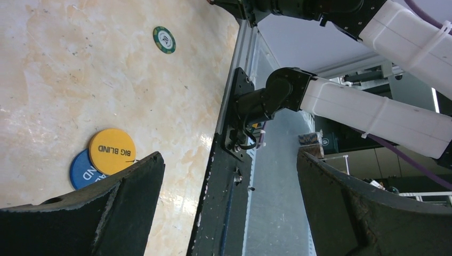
How far is the green chip displaced sideways from the gripper fingers? Give it in inches. Tell me briefly.

Best guess: 3.8 inches to the left.

I'm aiming for the yellow disc at 112,146: left or right from here? Tell me briefly.

The yellow disc at 112,146? left.

How far to the side of the end effector does the blue disc at 85,175 lie? Give it in inches. Tell me briefly.

That's 5.2 inches to the left.

How far in front of the end effector tip, along its axis, is the green chip? Give it in inches. Tell me briefly.

Something like 9.1 inches.

After a 2 inches push forward along its pointing axis, is the end effector still shy of the blue disc at 85,175? Yes or no?

no

what depth is the yellow disc at 112,146 at
Give it in inches. Tell me briefly.

9.1 inches or so.

